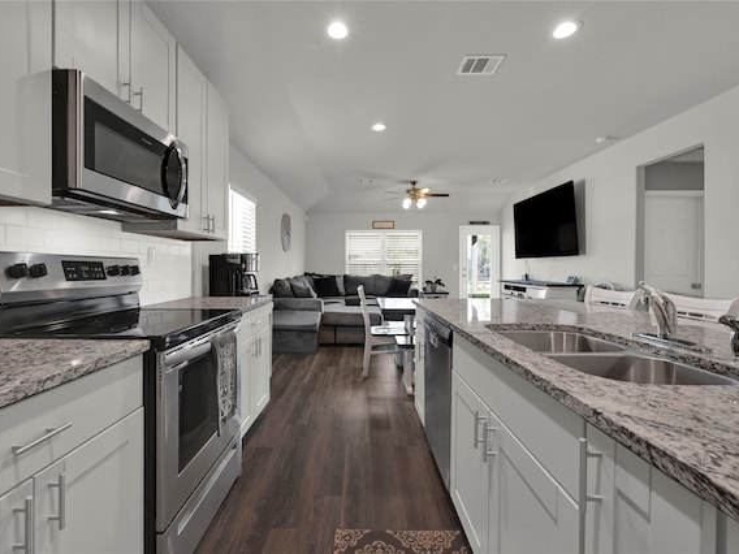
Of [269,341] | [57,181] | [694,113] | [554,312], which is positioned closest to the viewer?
[57,181]

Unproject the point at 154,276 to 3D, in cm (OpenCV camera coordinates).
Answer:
(-140, 0, 241)

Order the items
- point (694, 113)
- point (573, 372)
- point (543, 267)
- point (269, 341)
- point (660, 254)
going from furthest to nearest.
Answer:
point (543, 267), point (660, 254), point (694, 113), point (269, 341), point (573, 372)

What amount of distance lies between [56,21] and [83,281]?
1.01 meters

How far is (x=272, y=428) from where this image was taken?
2674 millimetres

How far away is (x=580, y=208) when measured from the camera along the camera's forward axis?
5.84m

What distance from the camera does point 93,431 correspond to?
99 centimetres

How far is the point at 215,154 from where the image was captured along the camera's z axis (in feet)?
8.63

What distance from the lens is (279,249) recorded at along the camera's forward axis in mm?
6394

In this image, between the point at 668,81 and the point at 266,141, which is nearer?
the point at 668,81

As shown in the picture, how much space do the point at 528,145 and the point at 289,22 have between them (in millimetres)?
3714

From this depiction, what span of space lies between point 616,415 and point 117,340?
1.37 metres

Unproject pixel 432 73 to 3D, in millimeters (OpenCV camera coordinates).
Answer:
(493, -1605, 3010)

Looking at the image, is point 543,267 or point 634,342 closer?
point 634,342

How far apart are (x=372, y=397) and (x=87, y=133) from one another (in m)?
2.80

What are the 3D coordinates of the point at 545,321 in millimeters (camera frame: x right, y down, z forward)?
(832, 213, 1828)

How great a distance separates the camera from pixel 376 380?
12.8 feet

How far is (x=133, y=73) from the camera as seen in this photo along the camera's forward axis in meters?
1.67

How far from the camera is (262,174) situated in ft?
17.7

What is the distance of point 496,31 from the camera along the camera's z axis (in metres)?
2.47

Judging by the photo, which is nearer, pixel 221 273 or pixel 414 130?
pixel 221 273

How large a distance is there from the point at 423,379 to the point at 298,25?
7.86 ft

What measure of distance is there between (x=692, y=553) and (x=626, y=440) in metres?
0.14
